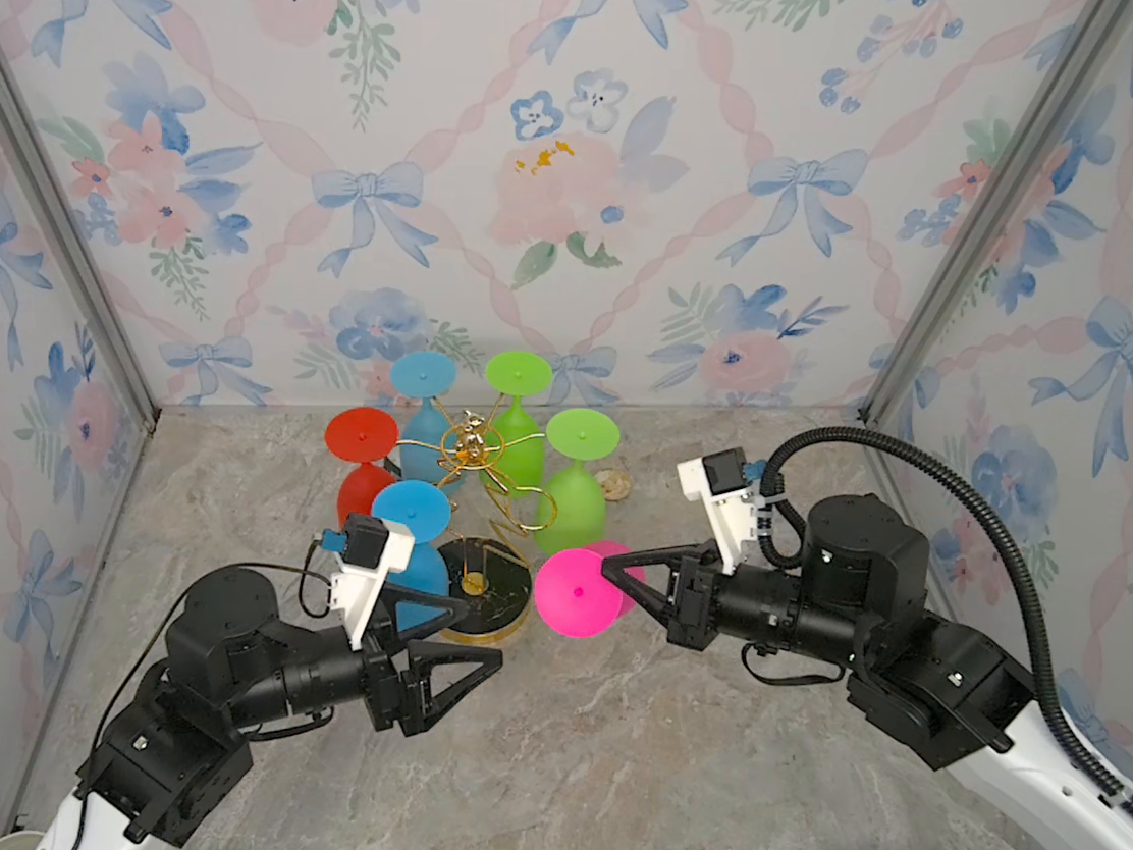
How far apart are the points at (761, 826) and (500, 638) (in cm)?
36.3
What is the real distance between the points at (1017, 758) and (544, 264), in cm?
81.1
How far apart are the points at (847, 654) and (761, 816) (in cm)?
40.8
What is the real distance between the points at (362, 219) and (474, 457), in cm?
42.3
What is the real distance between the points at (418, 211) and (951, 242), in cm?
72.3
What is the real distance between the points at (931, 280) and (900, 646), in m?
0.776
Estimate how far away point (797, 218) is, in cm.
101.4
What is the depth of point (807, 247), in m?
1.044
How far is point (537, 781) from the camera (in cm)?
87.1
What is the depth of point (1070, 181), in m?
0.876
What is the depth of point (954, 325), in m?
1.089
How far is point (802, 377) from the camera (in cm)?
122.6
